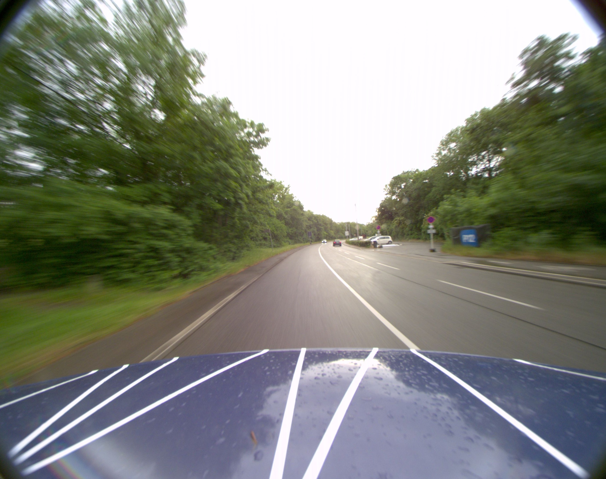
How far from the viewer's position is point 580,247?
31.1ft

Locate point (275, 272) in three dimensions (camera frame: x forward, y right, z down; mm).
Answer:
(11459, -1544, 1621)

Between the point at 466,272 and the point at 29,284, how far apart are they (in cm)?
1622

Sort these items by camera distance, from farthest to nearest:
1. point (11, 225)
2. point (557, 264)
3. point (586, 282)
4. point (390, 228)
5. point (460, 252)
point (390, 228)
point (460, 252)
point (557, 264)
point (586, 282)
point (11, 225)

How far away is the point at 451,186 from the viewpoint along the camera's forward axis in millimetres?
33482

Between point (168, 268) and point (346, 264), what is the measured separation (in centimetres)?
1029

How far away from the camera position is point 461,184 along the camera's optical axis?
3156cm

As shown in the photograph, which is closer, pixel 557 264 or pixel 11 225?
pixel 11 225

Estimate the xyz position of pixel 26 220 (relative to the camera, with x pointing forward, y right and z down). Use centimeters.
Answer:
(587, -767, -59)

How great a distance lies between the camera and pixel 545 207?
10146 mm

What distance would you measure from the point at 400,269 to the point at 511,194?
325 inches

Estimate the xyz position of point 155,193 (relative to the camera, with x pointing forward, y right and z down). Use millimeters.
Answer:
(8490, -5927, -1943)

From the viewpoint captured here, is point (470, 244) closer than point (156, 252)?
No

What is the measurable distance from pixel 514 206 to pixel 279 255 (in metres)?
18.5

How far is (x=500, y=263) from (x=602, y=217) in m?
3.80

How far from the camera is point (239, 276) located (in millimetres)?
9974

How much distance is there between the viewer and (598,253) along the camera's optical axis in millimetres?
7927

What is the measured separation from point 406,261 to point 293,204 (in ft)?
106

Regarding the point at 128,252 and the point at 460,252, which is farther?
the point at 460,252

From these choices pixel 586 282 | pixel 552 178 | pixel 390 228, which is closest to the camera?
pixel 586 282

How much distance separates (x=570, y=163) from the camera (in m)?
9.30

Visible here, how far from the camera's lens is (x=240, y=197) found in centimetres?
1083

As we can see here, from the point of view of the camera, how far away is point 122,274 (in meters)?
6.98
